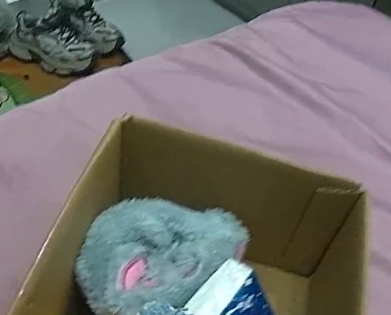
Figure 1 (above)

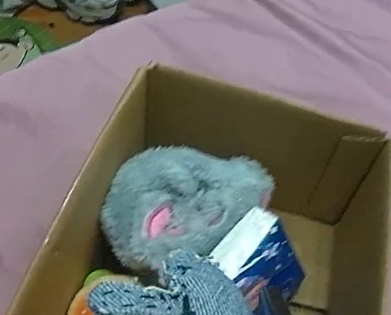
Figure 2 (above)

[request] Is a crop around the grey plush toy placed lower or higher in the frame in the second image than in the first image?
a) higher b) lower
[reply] a
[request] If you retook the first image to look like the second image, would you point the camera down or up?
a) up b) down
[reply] b
